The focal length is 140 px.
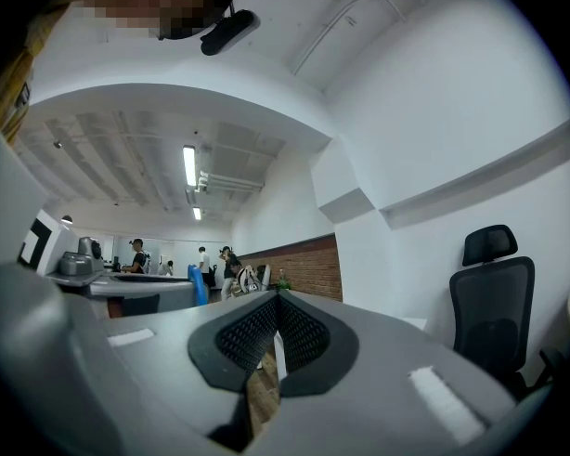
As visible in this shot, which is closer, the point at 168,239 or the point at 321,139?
the point at 321,139

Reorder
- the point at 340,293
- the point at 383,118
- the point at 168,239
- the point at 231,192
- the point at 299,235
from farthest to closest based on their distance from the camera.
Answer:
the point at 168,239 > the point at 231,192 > the point at 299,235 > the point at 340,293 > the point at 383,118

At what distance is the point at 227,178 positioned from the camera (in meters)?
2.633

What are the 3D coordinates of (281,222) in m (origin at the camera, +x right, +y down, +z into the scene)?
(-0.051, -0.087, 2.184)

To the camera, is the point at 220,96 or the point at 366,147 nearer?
the point at 220,96

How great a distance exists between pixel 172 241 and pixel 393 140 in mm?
6487

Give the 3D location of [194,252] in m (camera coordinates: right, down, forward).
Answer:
(-3.538, 0.978, 4.880)

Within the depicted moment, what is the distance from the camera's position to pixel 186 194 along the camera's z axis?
3.156m

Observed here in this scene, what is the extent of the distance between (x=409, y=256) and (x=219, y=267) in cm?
577.4

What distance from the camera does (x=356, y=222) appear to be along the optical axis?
1.033 meters

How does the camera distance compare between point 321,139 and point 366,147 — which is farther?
point 321,139

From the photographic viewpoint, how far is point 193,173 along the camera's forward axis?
2.339m

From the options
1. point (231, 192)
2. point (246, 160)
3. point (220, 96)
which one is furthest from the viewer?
point (231, 192)

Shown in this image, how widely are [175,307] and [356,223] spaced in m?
1.144

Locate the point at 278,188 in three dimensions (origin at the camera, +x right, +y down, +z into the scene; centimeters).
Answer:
(-10.2, -66.8, 232.9)

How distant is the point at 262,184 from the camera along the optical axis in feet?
9.794

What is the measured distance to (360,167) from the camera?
0.952 m

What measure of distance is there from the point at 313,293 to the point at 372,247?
1.078m

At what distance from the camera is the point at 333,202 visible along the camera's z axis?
3.460 feet

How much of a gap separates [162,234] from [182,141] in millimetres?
4201

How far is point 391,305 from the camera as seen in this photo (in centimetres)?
73.8

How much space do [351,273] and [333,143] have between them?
1.082 metres

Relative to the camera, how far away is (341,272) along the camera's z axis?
113.4cm
